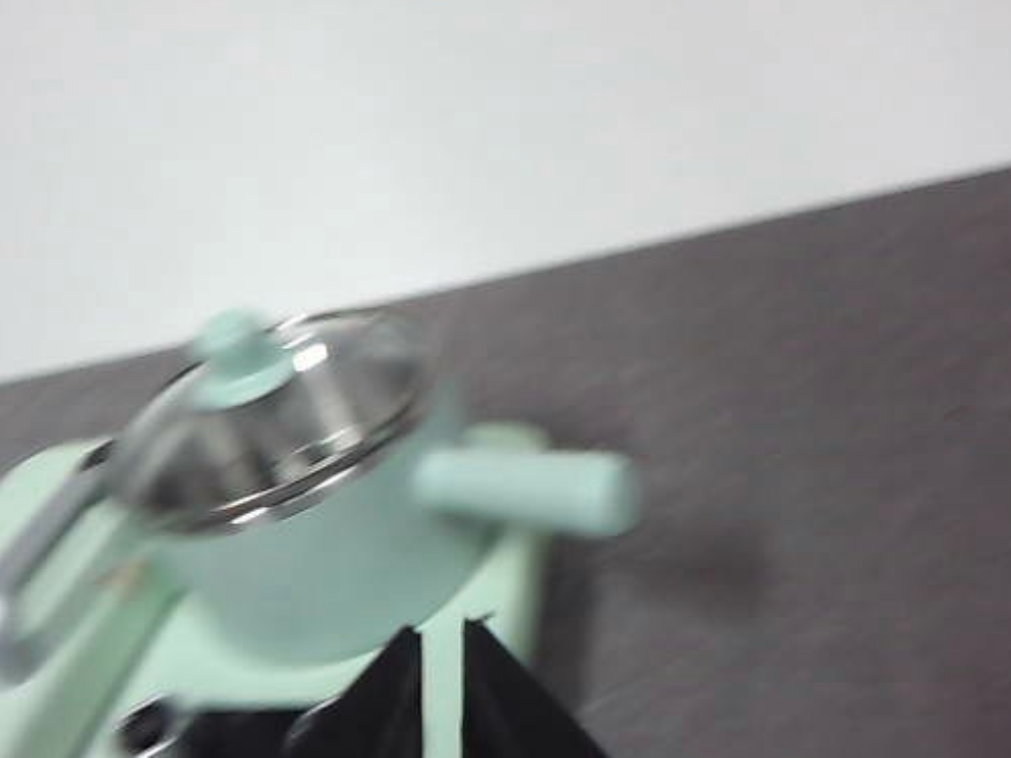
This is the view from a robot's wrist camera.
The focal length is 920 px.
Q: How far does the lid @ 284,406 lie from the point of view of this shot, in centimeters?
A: 39.6 centimeters.
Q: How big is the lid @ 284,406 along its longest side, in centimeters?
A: 14.3 centimeters.
